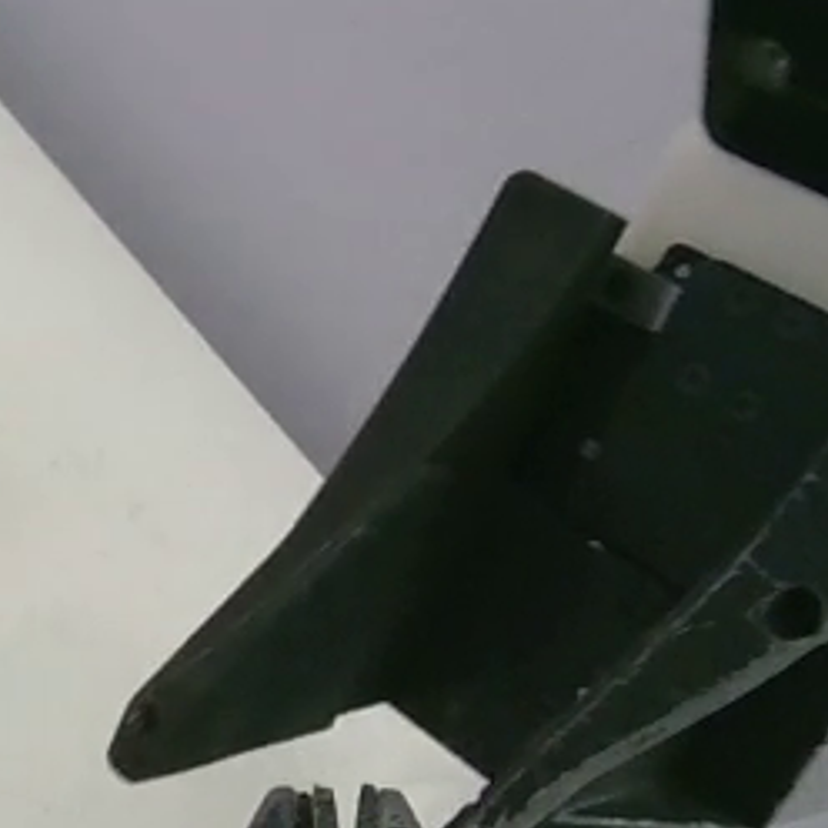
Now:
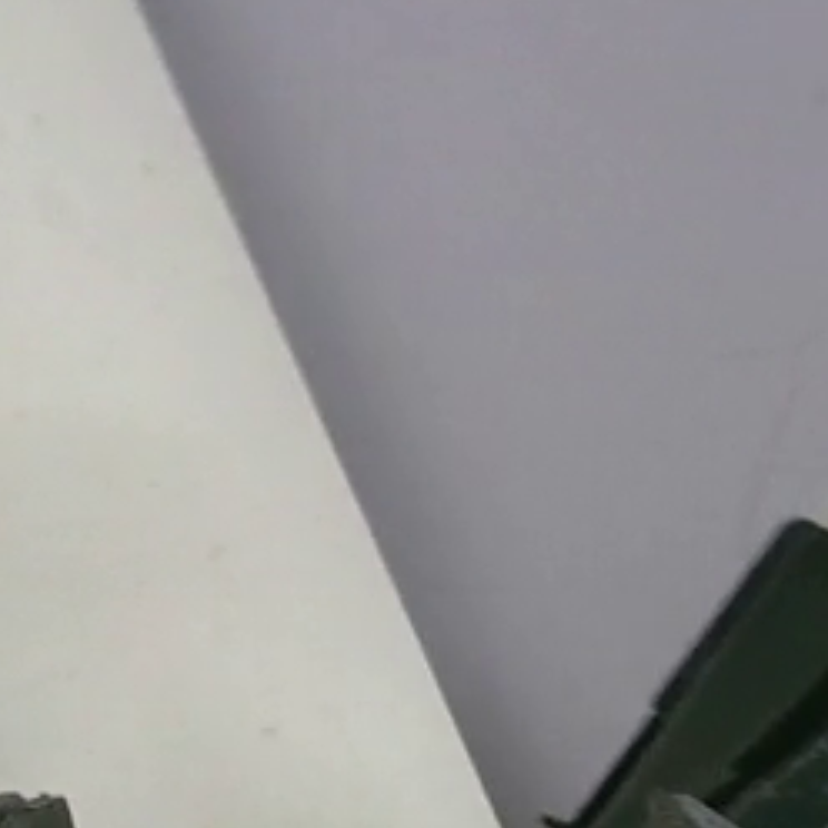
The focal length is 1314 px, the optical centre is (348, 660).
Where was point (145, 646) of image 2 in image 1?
[84, 622]
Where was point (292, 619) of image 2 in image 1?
[231, 551]
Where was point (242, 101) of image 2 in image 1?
[38, 53]
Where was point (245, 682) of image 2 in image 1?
hidden
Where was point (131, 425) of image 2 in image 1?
[11, 412]
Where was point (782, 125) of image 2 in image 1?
out of view
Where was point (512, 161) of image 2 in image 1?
[318, 30]
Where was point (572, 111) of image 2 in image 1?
out of view
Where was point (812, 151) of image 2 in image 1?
out of view
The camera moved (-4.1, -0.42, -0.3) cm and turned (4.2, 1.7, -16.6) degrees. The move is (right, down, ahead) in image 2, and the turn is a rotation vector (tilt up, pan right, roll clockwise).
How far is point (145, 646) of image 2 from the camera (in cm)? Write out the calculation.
Match in image 1: (84, 622)
Lens distortion: small
Corrected for the turn = (84, 622) rotated by (-4.2, -1.7, 16.6) degrees = (52, 637)
Parallax in x = 52 − 145 = -93 px
Pixels from centre = 52 − 348 = -296 px
Depth = (focal length × move right − pixels from centre × move ahead) / parallax = (1314 × (-4.1) − (-296) × (-0.3)) / (-93) = (-5387.4 − 88.8) / (-93) = -5476.2 / (-93) = 58.9 cm
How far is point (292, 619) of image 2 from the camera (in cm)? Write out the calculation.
Match in image 1: (231, 551)
Lens distortion: small
Corrected for the turn = (231, 551) rotated by (-4.2, -1.7, 16.6) degrees = (215, 612)
Parallax in x = 215 − 292 = -77 px
Pixels from centre = 215 − 348 = -133 px
Depth = (focal length × move right − pixels from centre × move ahead) / parallax = (1314 × (-4.1) − (-133) × (-0.3)) / (-77) = (-5387.4 − 39.9) / (-77) = -5427.3 / (-77) = 70.5 cm
